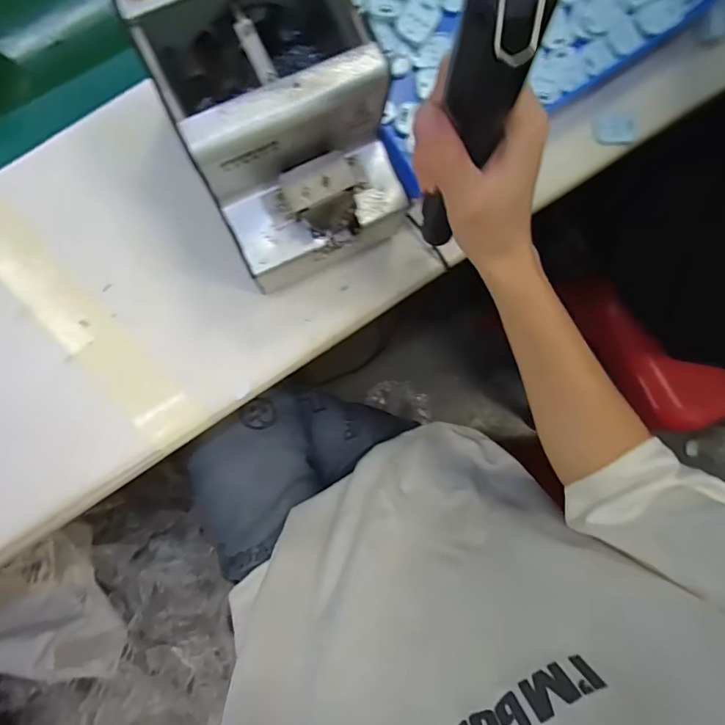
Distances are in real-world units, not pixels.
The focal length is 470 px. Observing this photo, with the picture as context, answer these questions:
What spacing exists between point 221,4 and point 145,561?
3.645ft

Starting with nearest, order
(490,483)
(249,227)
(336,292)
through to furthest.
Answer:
(249,227)
(336,292)
(490,483)

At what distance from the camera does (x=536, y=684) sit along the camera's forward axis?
0.249m

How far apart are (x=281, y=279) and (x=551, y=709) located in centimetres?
33.0

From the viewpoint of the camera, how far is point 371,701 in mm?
289

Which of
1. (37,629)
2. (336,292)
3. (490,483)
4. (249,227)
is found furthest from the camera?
(37,629)

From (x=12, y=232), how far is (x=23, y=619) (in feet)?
3.051

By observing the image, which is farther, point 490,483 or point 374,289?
point 490,483

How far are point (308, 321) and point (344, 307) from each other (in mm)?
34

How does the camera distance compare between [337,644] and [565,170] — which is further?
[565,170]

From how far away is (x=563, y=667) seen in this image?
0.251 meters

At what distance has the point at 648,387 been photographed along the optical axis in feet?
2.526

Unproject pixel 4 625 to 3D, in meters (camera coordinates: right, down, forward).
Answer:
(-0.708, 0.519, 0.924)

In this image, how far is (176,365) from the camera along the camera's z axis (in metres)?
0.394

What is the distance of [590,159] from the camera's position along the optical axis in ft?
1.377

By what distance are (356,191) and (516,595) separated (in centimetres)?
30.2

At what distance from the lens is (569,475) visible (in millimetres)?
386

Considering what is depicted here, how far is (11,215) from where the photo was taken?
37.4 centimetres

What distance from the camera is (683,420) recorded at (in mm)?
765

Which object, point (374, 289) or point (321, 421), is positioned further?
point (321, 421)

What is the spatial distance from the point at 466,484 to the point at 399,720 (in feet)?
0.848

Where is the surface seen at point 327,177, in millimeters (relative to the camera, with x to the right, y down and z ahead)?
(-22, -119, 302)

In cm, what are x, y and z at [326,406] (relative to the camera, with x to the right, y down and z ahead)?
(-4.5, 5.4, 58.3)
